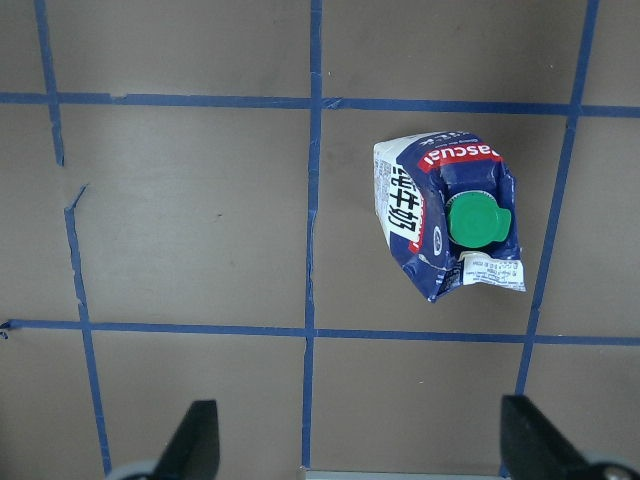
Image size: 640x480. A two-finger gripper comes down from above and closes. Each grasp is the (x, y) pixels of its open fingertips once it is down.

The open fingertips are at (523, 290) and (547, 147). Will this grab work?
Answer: No

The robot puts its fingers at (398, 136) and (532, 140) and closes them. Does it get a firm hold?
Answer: No

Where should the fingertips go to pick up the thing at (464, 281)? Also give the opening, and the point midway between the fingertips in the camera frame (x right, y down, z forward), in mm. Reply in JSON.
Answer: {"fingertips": [[394, 263], [531, 255]], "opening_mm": 84, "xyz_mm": [87, 12, 289]}

